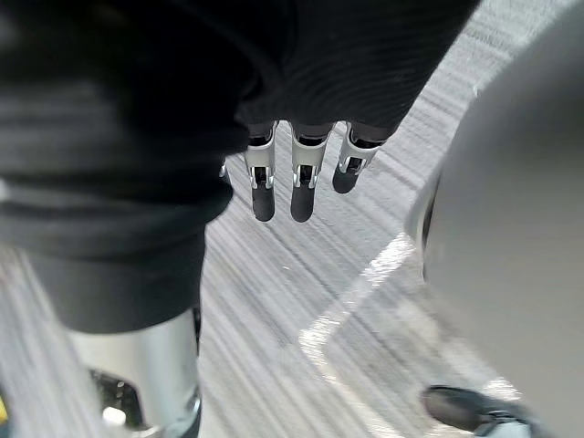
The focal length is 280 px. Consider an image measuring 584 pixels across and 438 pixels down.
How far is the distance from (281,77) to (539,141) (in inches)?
4.23

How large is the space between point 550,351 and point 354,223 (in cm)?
45.8

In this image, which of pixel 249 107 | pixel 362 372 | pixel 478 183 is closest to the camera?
pixel 249 107

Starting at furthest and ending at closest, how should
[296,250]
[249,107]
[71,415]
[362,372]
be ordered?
[71,415], [296,250], [362,372], [249,107]

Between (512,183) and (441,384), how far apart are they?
19.53 inches

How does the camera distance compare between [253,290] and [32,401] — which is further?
[32,401]

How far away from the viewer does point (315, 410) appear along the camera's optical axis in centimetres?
56.4

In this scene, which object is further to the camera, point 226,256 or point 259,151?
point 226,256

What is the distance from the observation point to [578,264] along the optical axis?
0.335 feet

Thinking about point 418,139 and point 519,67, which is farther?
point 418,139

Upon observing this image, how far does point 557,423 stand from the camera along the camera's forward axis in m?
0.139

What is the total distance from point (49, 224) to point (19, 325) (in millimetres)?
1533

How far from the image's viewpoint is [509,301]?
128 mm

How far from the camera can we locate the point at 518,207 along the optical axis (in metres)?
0.113

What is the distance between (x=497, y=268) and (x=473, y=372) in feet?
1.491

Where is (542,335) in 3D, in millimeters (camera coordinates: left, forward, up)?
(-118, 124, -49)

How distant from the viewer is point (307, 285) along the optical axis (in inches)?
23.91

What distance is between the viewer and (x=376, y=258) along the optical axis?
0.548 m

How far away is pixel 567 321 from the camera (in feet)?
0.369

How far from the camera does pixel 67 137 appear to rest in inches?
1.52

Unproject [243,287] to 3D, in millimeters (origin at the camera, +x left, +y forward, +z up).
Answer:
(98, 681, -148)

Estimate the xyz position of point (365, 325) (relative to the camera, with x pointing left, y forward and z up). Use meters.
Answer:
(-0.161, 0.541, -0.191)

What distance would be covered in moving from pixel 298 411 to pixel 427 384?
0.864ft
